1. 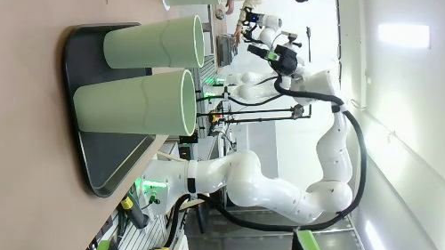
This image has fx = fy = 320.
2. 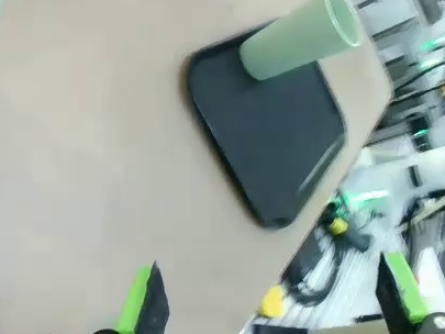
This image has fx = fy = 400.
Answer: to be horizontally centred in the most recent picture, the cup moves left.
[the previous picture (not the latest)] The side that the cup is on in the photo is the left.
